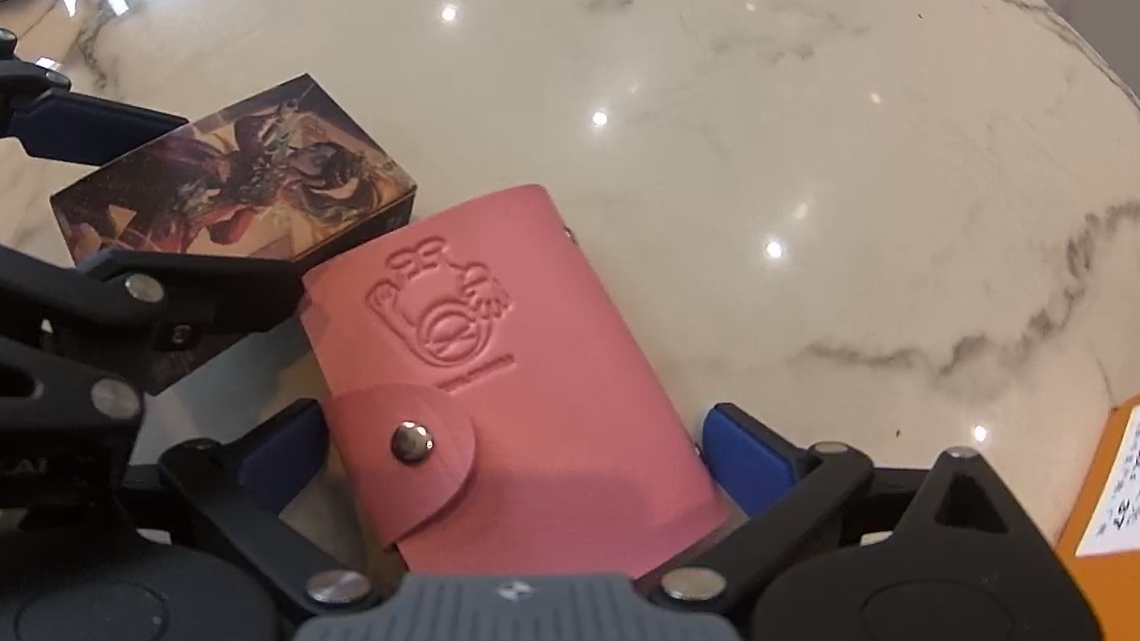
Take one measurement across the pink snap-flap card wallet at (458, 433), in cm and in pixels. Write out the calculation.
Actual span ~ 6.8 cm
Endpoints: (355, 492), (633, 335)
Apparent span = sqrt((633 - 355)**2 + (492 - 335)**2) = 319 px
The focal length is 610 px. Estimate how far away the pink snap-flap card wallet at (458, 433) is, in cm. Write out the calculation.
Depth = focal length * actual span / apparent span = 610 * 6.8 / 319 = 13.0 cm
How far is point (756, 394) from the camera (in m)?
0.16
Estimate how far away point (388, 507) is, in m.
0.11
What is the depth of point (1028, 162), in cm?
19.6
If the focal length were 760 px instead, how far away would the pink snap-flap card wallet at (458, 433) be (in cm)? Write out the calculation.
Depth = focal length * actual span / apparent span = 760 * 6.8 / 319 = 16.2 cm
